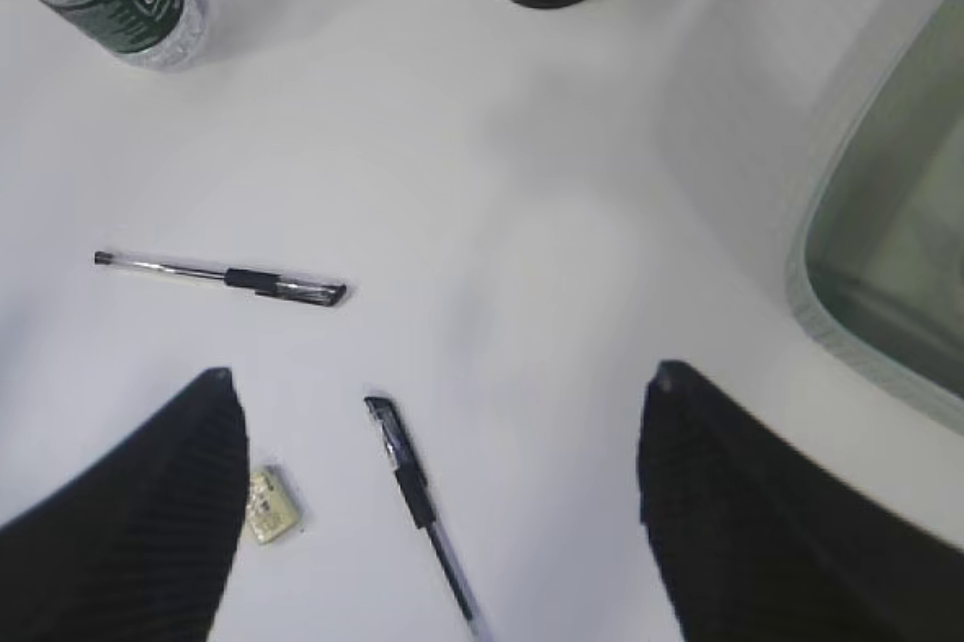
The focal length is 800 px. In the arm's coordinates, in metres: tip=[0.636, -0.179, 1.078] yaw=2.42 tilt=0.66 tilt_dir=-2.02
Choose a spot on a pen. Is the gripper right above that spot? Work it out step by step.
Pen: pixel (417, 495)
Spot straight below the gripper: (544, 385)
Error right in the image: about -0.063 m
Error up in the image: about -0.053 m
Image right, in the arm's axes = (cos(yaw), sin(yaw)) = (cos(2.42), sin(2.42)) = (-0.751, 0.661)
Image up, in the arm's axes = (-sin(yaw), cos(yaw)) = (-0.661, -0.751)
Move = error right * image right + error up * image up = -0.063 * (-0.751, 0.661) + (-0.053) * (-0.661, -0.751) = (0.082, -0.002) m
New position = tip + move = (0.636, -0.179) + (0.082, -0.002) = (0.718, -0.181) m
Distance to move = sqrt(0.082^2 + (-0.002)^2) = 0.082 m
Lined up (within 0.02 m)? 0.082 >= 0.02, so no
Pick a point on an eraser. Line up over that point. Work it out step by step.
Eraser: pixel (268, 502)
Spot straight below the gripper: (544, 385)
Error right in the image: about -0.137 m
Error up in the image: about -0.056 m
Image right, in the arm's axes = (cos(yaw), sin(yaw)) = (cos(2.42), sin(2.42)) = (-0.751, 0.661)
Image up, in the arm's axes = (-sin(yaw), cos(yaw)) = (-0.661, -0.751)
Move = error right * image right + error up * image up = -0.137 * (-0.751, 0.661) + (-0.056) * (-0.661, -0.751) = (0.140, -0.049) m
New position = tip + move = (0.636, -0.179) + (0.140, -0.049) = (0.776, -0.228) m
Distance to move = sqrt(0.140^2 + (-0.049)^2) = 0.148 m
Lined up to begin with (within 0.02 m)? 0.148 >= 0.02, so no
